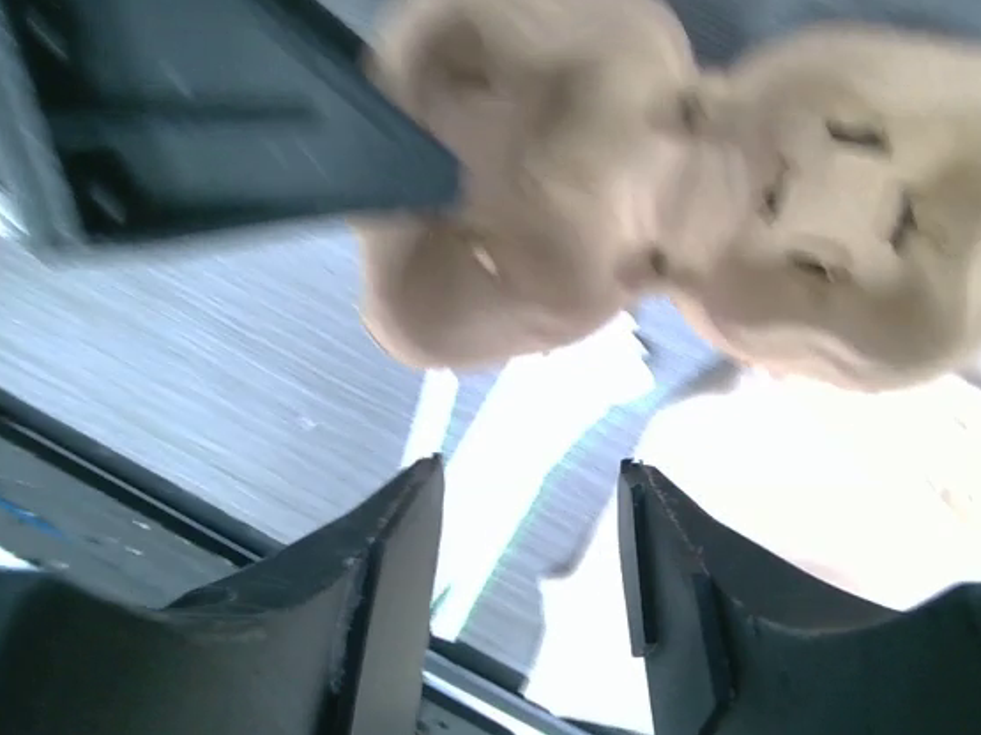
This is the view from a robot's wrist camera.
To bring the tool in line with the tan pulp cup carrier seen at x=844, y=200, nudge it right.
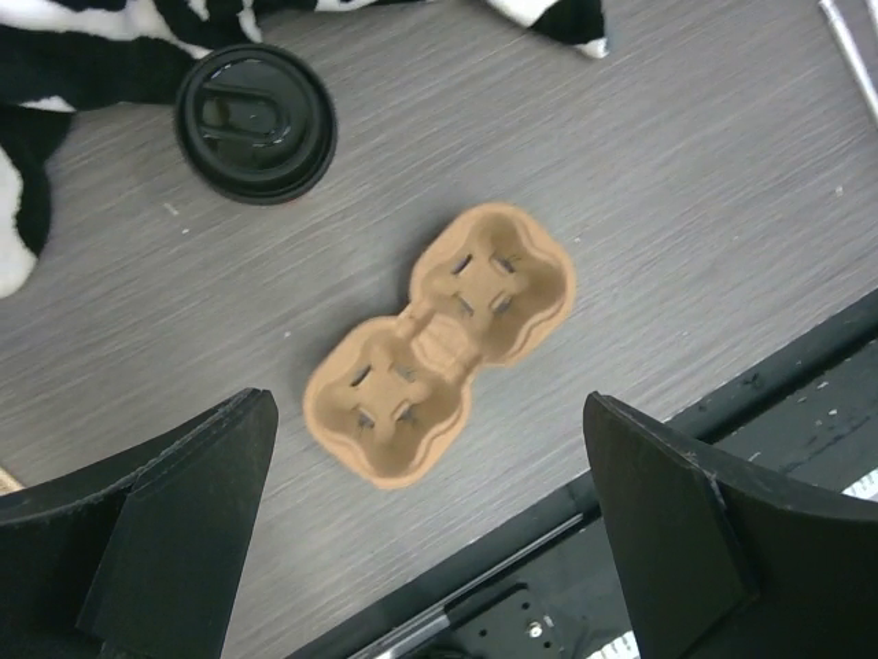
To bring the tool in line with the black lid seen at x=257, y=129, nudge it left.
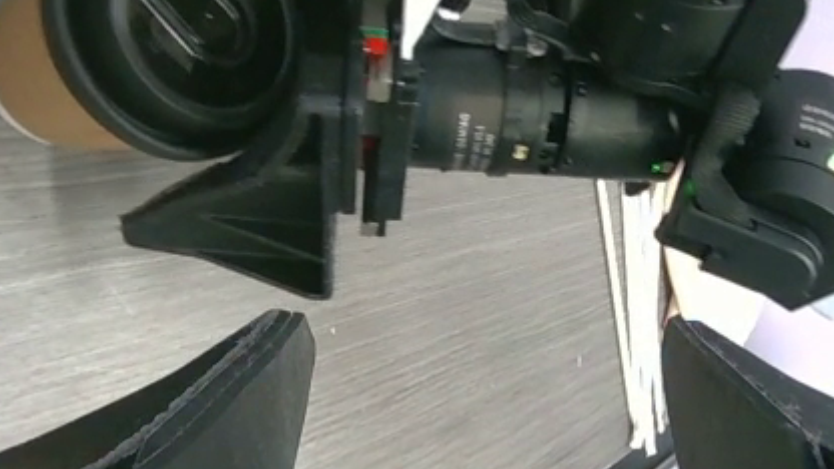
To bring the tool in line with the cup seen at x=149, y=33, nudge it left.
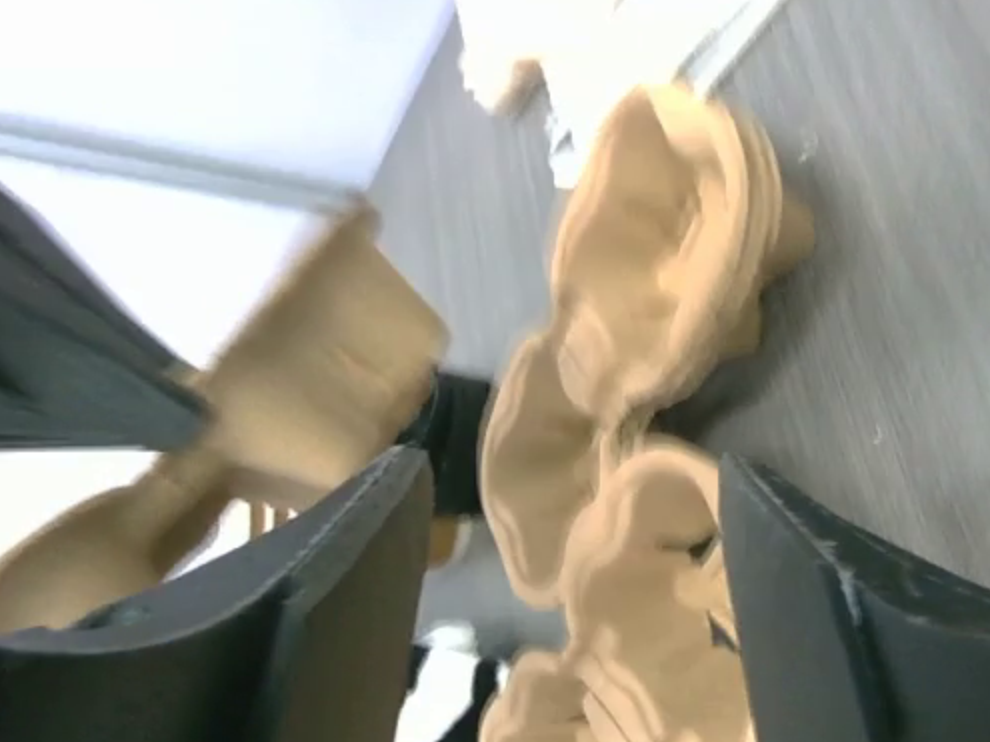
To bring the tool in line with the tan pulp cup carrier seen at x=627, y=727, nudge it right.
